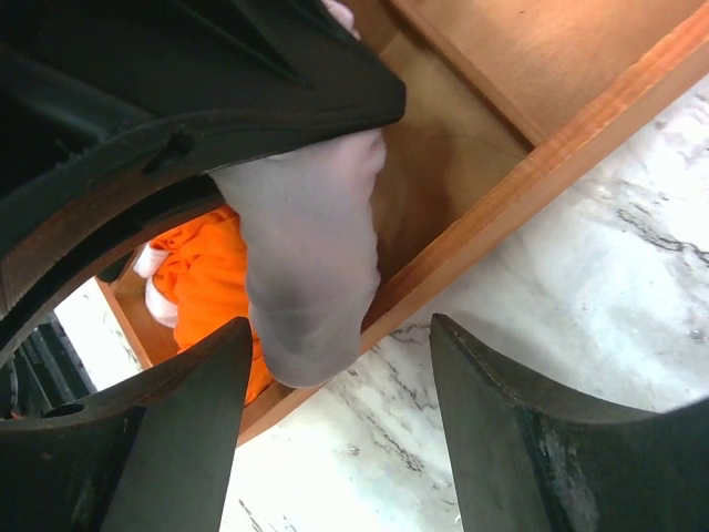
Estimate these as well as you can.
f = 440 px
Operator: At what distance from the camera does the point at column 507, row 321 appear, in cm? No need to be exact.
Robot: 16cm
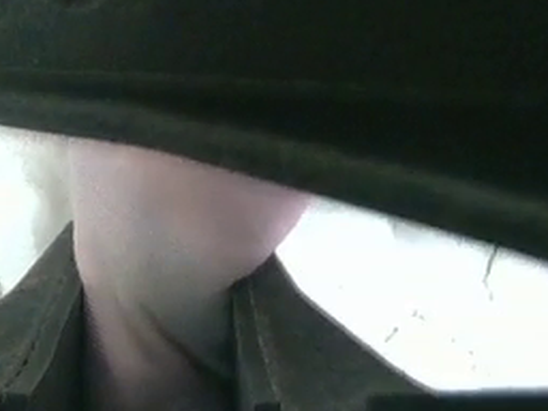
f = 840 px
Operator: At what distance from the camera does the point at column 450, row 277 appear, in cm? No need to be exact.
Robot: 17cm
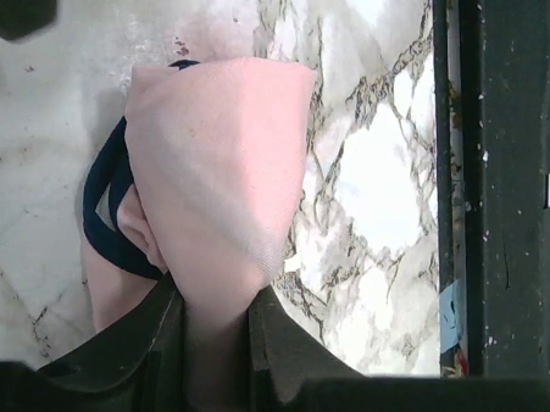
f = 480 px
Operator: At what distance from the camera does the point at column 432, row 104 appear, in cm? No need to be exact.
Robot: 20cm
